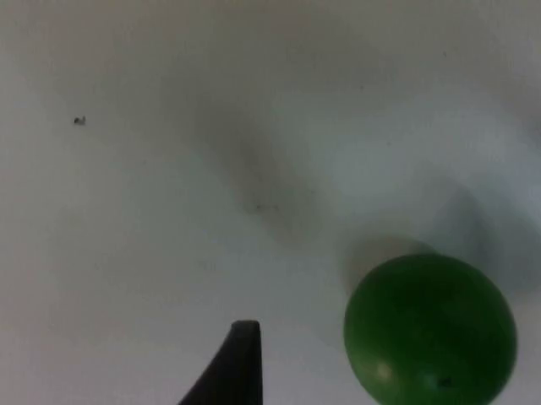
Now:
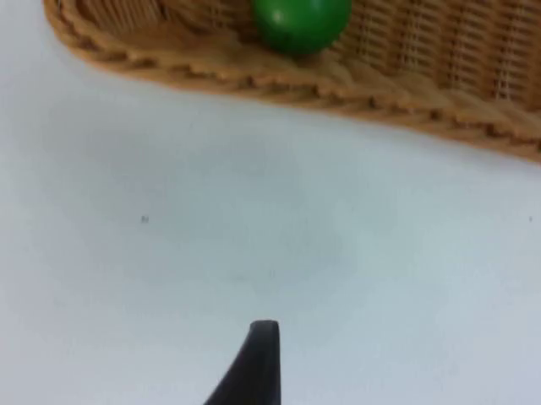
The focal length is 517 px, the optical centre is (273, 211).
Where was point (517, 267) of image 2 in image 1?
out of view
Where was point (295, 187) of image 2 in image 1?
[341, 27]
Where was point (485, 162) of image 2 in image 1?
out of view
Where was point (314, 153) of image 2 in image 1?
out of view
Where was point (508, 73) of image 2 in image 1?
out of view
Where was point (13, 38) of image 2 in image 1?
out of view
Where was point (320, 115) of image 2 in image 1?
out of view
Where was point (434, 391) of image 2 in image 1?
out of view
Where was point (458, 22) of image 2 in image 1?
out of view
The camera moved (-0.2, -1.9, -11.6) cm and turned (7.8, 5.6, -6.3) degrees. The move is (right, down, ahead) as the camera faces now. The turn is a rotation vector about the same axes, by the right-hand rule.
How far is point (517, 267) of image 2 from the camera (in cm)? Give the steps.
In image 1: out of view, so can't triangulate
Depth by eye ~ 28.2 cm
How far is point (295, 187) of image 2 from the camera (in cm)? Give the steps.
In image 1: (341, 27)
Lens distortion: small
Corrected for the turn = (341, 27) rotated by (-7.8, -5.6, 6.3) degrees = (304, 110)
Disparity in y = 110 - 187 = -77 px
Pixels from centre = 110 - 211 = -101 px
Depth = (focal length * move down - pixels from centre * move ahead) / disparity = (517 * (-1.9) - (-101) * (-11.6)) / (-77) = (-982.3 - 1171.6) / (-77) = -2153.9 / (-77) = 28.0 cm
